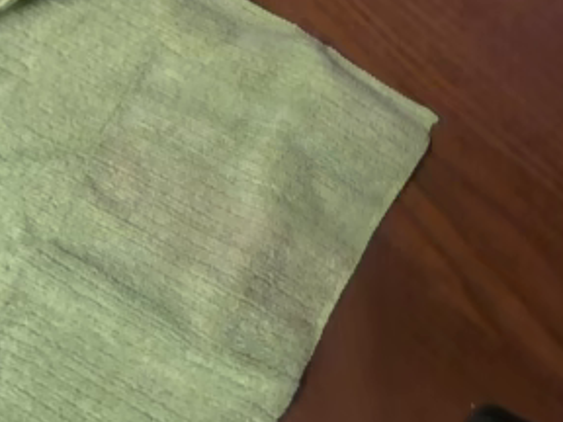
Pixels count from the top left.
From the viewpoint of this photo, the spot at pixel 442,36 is 37.3 cm away.
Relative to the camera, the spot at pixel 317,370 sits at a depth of 33.0 cm.
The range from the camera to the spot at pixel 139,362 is 31.2 cm.
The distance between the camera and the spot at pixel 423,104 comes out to 36.4 cm.
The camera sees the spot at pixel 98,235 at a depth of 32.0 cm.
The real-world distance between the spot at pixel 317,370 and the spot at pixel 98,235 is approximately 13.1 cm.
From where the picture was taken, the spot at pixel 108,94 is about 33.5 cm away.
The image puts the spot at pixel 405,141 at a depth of 35.4 cm.
